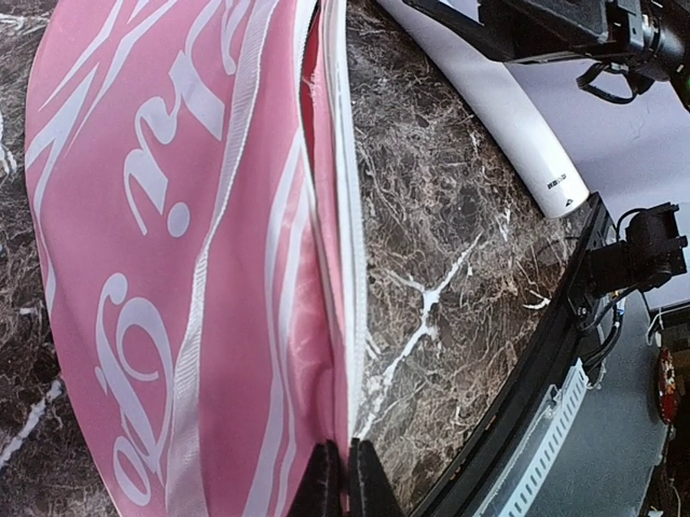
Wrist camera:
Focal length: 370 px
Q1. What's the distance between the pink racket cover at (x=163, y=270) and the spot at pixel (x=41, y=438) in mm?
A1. 119

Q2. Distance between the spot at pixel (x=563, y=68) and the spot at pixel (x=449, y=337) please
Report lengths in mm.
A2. 510

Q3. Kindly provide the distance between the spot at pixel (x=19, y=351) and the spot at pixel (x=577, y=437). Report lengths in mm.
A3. 512

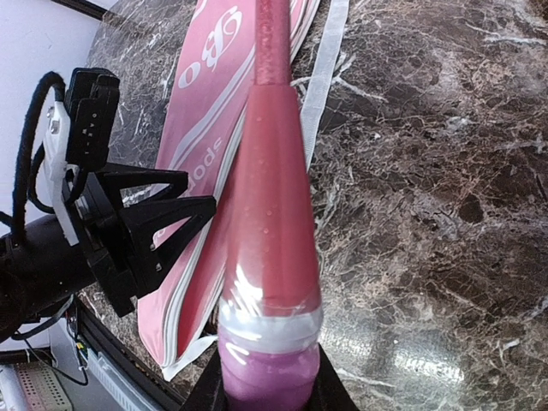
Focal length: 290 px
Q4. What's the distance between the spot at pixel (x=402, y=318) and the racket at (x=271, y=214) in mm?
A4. 157

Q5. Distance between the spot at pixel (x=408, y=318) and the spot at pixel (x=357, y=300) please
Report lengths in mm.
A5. 37

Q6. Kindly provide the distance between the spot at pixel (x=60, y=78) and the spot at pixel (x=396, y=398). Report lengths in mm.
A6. 277

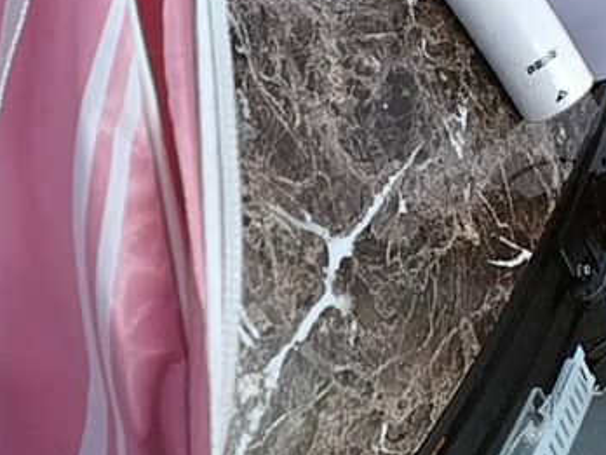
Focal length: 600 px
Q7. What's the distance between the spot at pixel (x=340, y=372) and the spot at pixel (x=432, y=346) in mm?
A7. 69

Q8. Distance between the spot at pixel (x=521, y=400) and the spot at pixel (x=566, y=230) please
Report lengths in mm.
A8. 142

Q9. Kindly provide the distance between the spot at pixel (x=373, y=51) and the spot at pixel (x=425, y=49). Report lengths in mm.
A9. 56

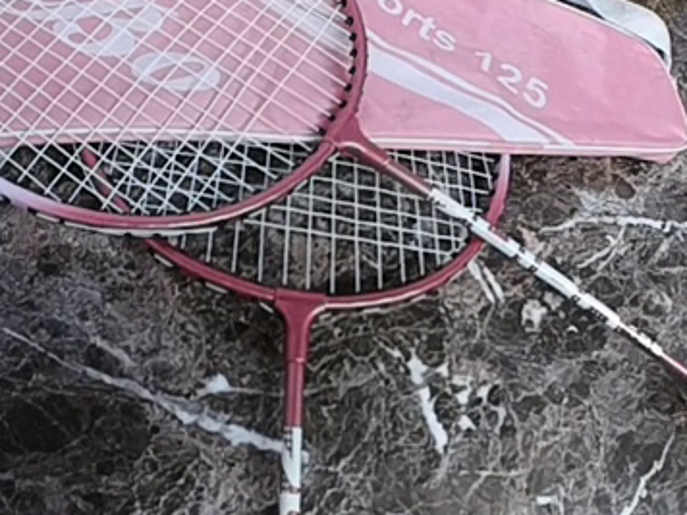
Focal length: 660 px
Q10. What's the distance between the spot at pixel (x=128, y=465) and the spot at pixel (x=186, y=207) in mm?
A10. 93

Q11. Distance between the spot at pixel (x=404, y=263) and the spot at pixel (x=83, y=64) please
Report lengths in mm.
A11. 151

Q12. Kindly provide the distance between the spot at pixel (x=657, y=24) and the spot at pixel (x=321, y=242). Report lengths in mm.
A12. 266

